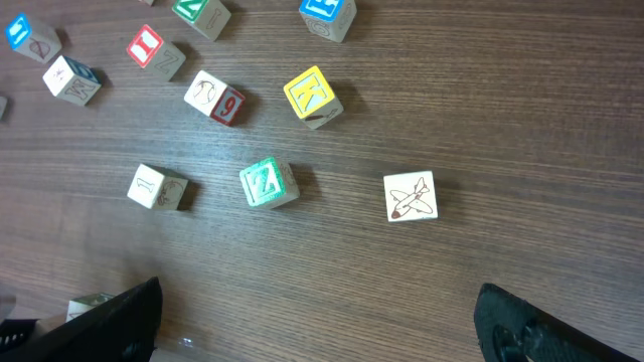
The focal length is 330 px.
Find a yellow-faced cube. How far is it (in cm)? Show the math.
Location: (312, 97)
Edges: (298, 77), (326, 121)
Size in the image = sqrt((326 - 298)^2 + (121 - 77)^2) = 52 px
Physical size ≈ 3.8 cm
Distance from the camera = focal length * physical size / size in the image = 330 * 3.8 / 52 = 24.1 cm
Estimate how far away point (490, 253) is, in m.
0.215
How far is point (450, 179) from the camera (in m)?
0.227
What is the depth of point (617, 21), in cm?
20.9
